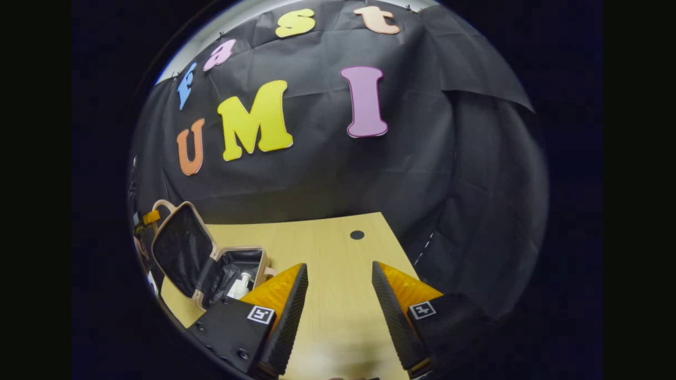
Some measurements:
- Work out how far the spot at (429,222) is from the camera's viewpoint. Reply in plain English.
- 95.8 cm.
- What distance separates the spot at (343,140) from the spot at (373,130)? Reply in plain English.
- 13.7 cm or so.
- Could you estimate how far the spot at (373,130) is from the camera? Reply in plain English.
- About 71.8 cm.
